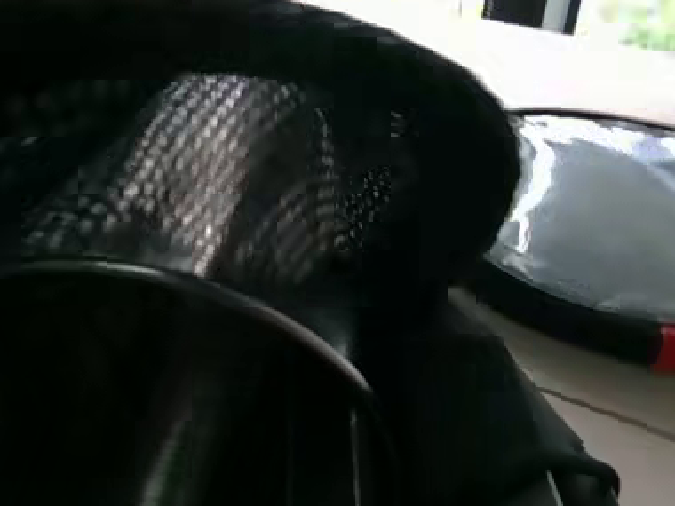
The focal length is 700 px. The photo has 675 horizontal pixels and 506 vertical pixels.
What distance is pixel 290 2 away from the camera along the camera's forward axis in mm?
61

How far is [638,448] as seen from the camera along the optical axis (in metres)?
0.230

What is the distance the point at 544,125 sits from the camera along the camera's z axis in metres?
0.405

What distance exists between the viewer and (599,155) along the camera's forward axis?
14.66 inches

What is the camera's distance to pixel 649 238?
1.013 ft

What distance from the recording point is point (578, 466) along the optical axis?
6.0cm

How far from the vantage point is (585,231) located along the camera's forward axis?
309 mm

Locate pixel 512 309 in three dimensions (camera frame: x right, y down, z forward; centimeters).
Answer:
(6.9, 2.3, 28.3)

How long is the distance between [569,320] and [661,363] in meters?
0.035

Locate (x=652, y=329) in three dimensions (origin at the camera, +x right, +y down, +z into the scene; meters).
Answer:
(0.112, 0.027, 0.255)

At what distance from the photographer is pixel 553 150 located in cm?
37.5

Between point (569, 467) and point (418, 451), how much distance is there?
0.013 m

